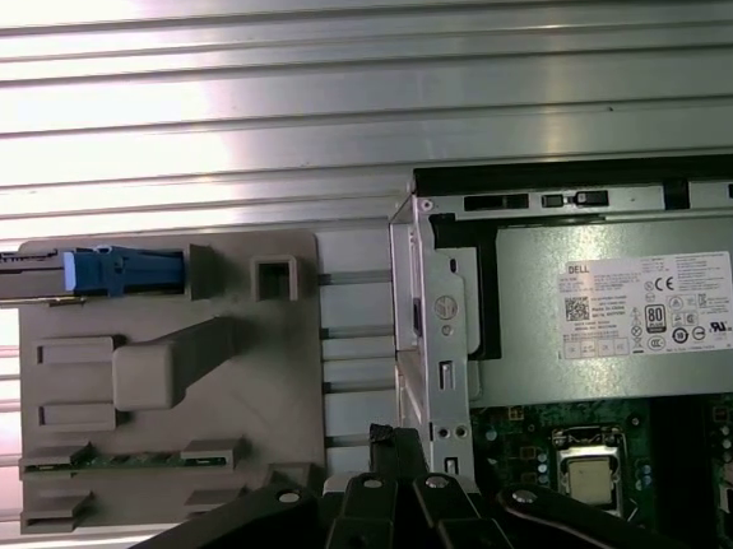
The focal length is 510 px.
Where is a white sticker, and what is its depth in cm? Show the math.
Location: (652, 303)
Opposite edges: (643, 258), (650, 353)
Apparent size = √((650 - 643)² + (353 - 258)²) = 95 px
True size ≈ 4.1 cm
Depth = focal length × true size / apparent size = 510 × 4.1 / 95 = 22.0 cm
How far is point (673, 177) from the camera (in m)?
0.207
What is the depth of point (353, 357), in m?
0.370
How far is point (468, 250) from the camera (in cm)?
20.3
